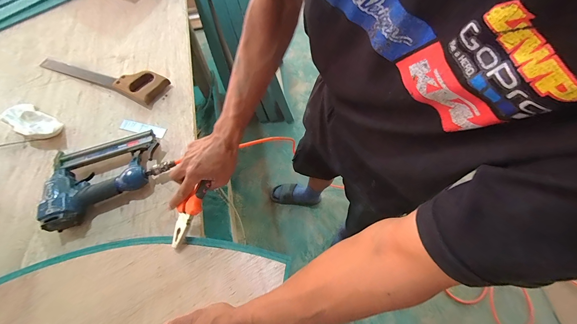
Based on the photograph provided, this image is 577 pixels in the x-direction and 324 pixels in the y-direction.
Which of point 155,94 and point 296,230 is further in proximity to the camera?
point 296,230

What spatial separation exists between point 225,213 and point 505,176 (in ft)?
3.536

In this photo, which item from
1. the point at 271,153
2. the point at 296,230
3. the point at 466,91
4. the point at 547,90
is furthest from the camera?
the point at 271,153

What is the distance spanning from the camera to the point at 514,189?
0.148 metres

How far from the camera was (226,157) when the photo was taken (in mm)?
426

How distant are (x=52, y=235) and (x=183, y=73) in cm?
46.5

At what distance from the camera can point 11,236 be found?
1.633 feet

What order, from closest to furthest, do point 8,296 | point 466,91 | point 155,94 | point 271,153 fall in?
point 466,91, point 8,296, point 155,94, point 271,153

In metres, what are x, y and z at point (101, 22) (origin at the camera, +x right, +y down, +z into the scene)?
(-0.581, -0.436, 0.763)

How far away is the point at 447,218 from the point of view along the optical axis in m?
0.172

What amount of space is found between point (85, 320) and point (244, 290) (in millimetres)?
255

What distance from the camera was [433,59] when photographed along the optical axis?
19.5cm

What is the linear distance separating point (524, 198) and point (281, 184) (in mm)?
1258

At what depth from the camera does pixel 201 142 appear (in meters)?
0.437

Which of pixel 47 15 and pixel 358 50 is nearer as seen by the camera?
pixel 358 50

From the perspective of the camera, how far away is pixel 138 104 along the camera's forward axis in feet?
2.079

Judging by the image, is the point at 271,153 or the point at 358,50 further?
the point at 271,153

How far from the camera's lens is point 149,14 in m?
0.771

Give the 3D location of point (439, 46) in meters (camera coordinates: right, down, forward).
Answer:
(0.117, -0.090, 0.190)

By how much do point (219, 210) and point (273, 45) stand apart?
2.858 feet

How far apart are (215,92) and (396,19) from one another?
139.2cm

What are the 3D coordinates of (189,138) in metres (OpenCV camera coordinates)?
(-0.239, -0.058, 0.594)

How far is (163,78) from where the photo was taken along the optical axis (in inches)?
25.25
